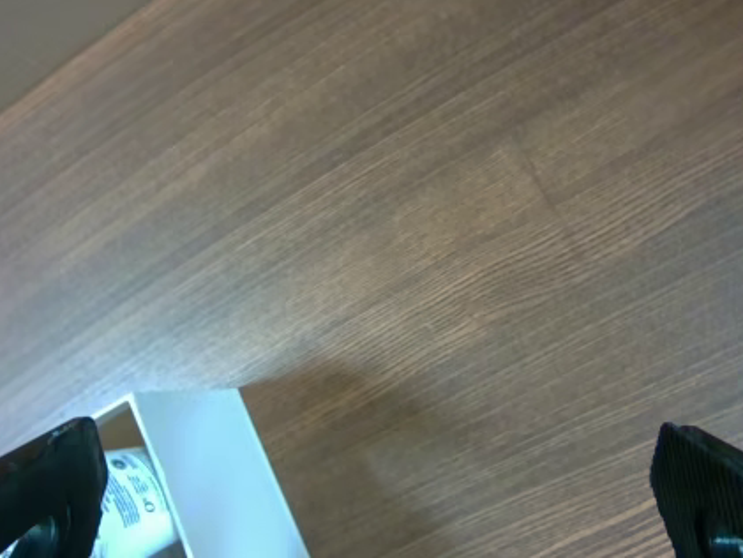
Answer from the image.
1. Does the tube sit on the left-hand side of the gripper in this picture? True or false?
true
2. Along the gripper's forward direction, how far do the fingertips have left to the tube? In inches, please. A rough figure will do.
4 in
